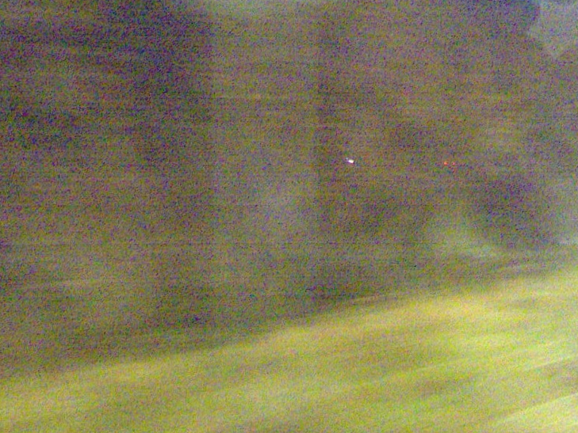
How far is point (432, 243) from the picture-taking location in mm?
10414

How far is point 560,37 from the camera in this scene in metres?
12.7

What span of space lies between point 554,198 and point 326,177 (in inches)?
289

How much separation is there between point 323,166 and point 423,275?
2442 mm

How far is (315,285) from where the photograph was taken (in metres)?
9.67

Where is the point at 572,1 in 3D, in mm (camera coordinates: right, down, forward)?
(5164, -3746, 13678)

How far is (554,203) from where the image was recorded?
1433cm

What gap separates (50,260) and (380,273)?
4148mm

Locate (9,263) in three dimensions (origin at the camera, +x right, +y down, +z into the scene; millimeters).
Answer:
(-1965, 312, 5832)

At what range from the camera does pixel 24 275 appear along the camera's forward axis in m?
5.73

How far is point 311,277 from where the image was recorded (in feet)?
33.4

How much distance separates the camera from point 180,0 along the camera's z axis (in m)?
9.62

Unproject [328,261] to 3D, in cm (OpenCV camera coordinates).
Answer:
(55, 57, 1044)

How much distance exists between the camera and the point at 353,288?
10.8 meters

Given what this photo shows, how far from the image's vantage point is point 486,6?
11.6 meters
